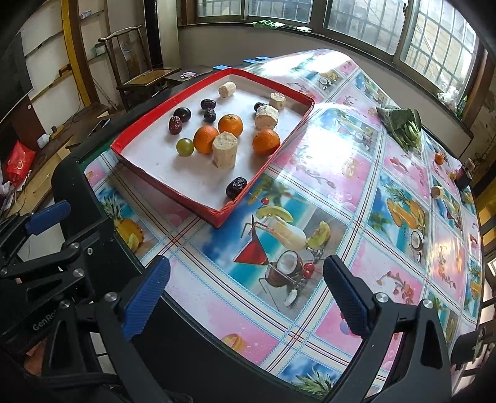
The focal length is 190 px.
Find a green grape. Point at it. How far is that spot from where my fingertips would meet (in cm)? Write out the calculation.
Where the fingertips would meet: pixel (247, 256), depth: about 12.9 cm
Green grape: pixel (185, 146), depth: about 22.1 cm
Ahead = object depth - fingertip depth = 22.1 - 12.9 = 9.2 cm
Right of the fingertips: about -7.6 cm
Down from the fingertips: about -10.8 cm
Total distance = sqrt(ahead^2 + right^2 + down^2) = sqrt(9.2^2 + (-7.6)^2 + (-10.8)^2) = 16.1 cm
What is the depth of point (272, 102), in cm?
30.3
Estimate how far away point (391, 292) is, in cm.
15.5
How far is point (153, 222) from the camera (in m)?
0.19
